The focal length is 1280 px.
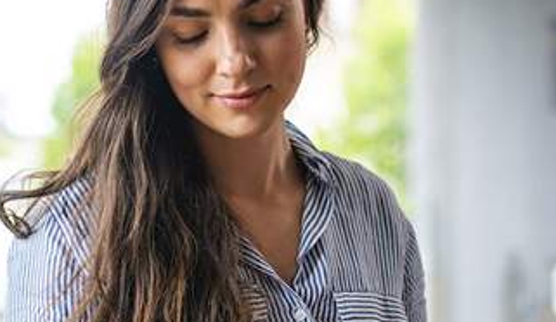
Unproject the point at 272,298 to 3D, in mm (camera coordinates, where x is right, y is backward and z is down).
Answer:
(-5, -1288, 139)

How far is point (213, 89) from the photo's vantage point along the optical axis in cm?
125

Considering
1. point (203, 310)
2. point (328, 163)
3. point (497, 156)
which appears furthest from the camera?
point (497, 156)

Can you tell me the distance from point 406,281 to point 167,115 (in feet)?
1.08

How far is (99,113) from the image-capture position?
134 centimetres

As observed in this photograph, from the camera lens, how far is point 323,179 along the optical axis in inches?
55.9

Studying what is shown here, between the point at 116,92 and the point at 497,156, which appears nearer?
the point at 116,92

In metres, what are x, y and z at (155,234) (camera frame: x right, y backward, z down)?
(-0.12, -1.26, 0.07)

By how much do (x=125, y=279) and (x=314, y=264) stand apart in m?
0.22

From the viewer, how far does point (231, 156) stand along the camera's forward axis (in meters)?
1.40

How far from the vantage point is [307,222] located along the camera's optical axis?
1.38 m

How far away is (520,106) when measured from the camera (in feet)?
18.1

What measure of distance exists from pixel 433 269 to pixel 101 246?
14.5 feet

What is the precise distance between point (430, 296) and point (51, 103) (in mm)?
1853

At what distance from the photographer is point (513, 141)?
5.53 m

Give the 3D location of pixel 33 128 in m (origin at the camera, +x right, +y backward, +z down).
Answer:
(-0.92, -4.81, -0.12)

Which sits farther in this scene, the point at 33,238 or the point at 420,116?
the point at 420,116

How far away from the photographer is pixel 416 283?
1.46 meters

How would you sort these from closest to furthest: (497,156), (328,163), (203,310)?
(203,310)
(328,163)
(497,156)

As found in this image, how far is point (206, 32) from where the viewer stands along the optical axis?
126 cm

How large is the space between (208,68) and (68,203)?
0.63 ft

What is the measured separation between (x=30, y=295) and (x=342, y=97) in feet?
14.3
